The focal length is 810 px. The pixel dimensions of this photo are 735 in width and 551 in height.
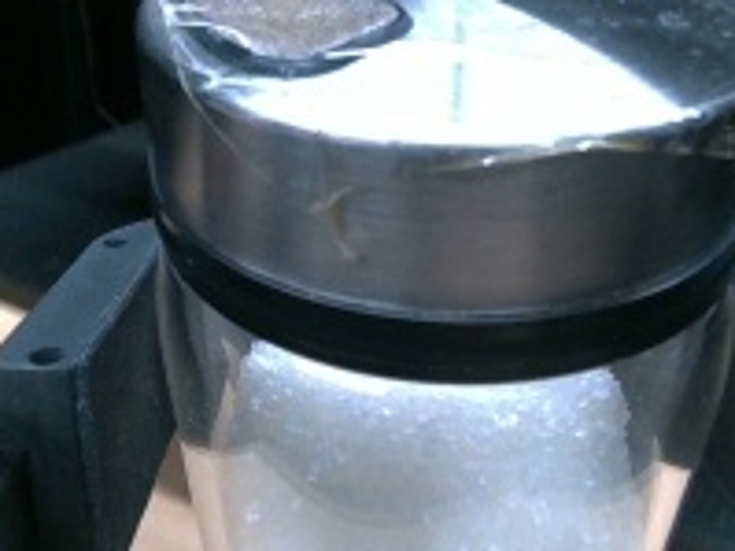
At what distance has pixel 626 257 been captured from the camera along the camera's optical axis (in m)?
0.057

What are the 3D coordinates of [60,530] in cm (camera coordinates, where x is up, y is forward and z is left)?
(-2.3, 7.3, 2.7)

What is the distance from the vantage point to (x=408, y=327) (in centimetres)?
5.8

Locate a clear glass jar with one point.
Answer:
(445, 508)

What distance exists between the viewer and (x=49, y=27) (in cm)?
141.9

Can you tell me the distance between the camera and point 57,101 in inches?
58.19

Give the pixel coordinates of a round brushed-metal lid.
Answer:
[463,120]

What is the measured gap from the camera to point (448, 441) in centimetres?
6.4

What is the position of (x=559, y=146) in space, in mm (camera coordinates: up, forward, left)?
(8, 51, -12)

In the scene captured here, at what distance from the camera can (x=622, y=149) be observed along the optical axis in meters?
0.052

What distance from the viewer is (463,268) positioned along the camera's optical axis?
0.180ft

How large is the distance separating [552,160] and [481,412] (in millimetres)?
21

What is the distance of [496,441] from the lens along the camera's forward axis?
0.064 meters
